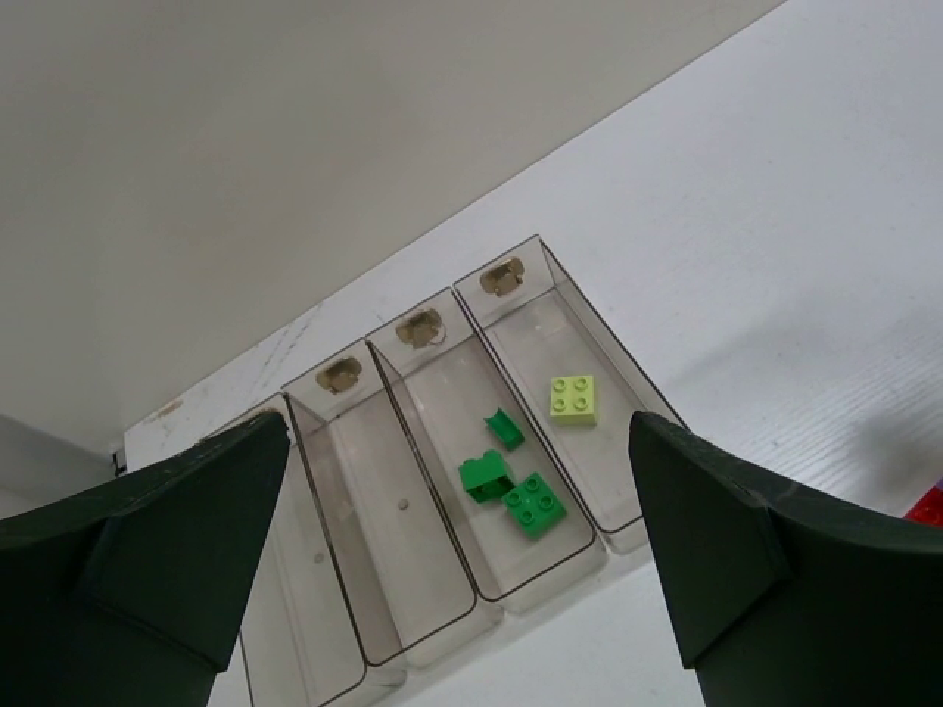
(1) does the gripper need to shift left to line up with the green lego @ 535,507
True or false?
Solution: false
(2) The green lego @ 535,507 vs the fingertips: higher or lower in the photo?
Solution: lower
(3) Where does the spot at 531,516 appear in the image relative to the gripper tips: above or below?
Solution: below
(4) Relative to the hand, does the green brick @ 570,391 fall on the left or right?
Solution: right
